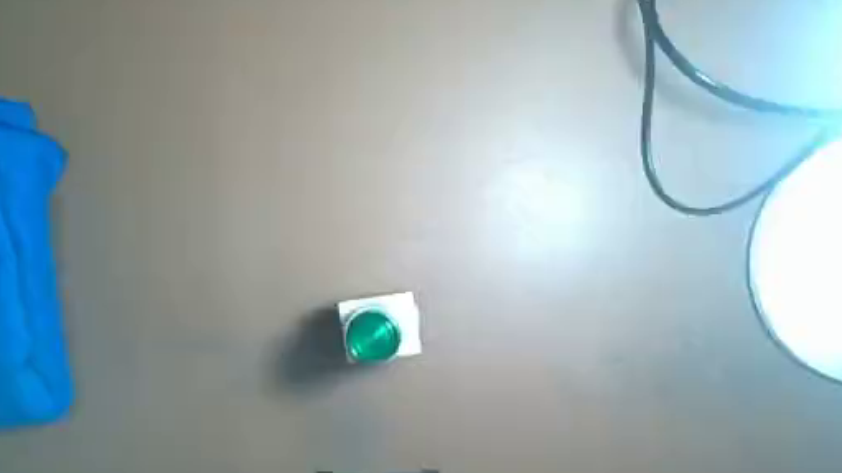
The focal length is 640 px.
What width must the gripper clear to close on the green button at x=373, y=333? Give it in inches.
0.9
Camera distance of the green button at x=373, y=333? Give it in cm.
27.9
